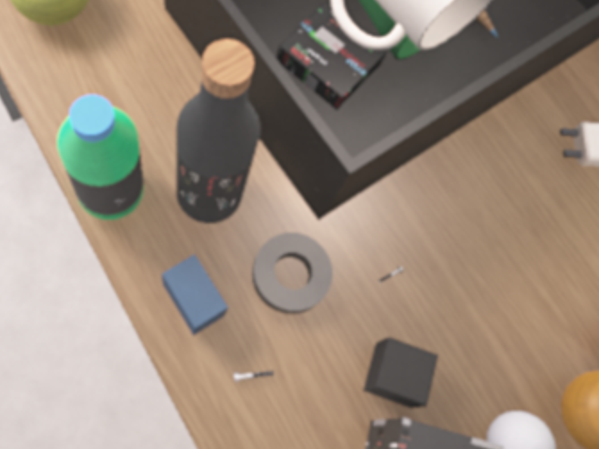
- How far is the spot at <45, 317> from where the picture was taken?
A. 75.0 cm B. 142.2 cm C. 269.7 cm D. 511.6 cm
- B.
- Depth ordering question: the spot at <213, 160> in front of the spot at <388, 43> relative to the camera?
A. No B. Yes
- B.
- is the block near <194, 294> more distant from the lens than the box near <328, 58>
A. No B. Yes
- A.
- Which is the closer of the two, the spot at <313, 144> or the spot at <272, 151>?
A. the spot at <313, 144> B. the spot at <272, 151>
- A.
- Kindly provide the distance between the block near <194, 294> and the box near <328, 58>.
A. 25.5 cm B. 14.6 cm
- A.
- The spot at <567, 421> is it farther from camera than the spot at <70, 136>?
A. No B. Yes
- B.
